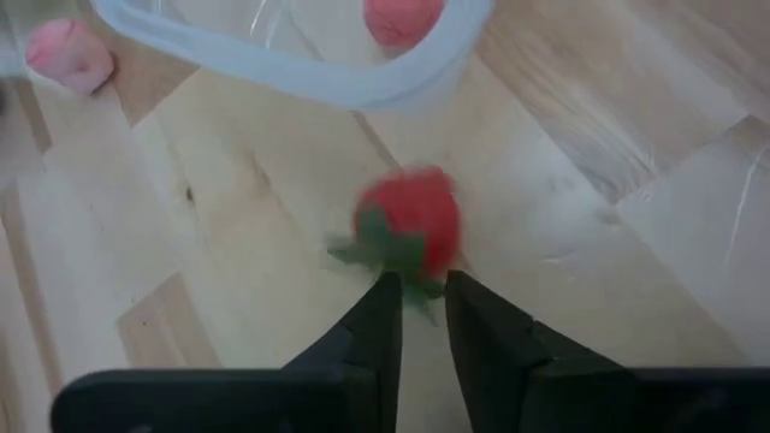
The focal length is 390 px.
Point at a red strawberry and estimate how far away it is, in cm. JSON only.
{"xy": [410, 223], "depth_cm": 11.8}
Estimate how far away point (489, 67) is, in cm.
13.1
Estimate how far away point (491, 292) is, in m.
0.089
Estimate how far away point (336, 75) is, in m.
0.086
